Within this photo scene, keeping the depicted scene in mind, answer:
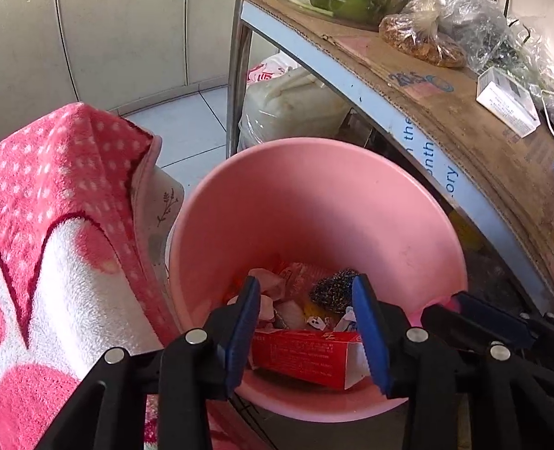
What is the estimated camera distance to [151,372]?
0.238ft

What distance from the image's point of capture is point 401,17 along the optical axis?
9.37 inches

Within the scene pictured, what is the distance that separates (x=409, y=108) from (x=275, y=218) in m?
0.177

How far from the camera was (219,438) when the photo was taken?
111 millimetres

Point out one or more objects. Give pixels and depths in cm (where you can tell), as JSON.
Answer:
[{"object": "pink bucket", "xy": [320, 193], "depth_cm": 28.9}, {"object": "shelf post", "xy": [236, 68], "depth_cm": 46.9}, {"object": "pink dotted towel", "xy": [34, 249]}]

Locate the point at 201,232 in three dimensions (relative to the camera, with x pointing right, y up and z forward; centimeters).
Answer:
(-5.7, -0.6, 21.0)

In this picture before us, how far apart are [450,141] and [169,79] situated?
957 millimetres

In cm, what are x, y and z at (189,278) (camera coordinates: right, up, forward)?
(-5.9, -3.6, 18.4)

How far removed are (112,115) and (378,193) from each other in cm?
26.7

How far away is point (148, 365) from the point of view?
76mm

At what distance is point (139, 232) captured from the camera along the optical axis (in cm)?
23.1

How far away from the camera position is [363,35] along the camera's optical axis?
0.275 m

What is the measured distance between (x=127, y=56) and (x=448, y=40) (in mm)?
873

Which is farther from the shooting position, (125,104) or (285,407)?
(125,104)

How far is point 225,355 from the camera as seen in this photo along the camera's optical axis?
76 mm

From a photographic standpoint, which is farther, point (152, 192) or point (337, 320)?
point (337, 320)

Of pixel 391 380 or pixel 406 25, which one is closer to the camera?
pixel 391 380

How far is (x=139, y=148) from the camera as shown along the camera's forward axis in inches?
9.62
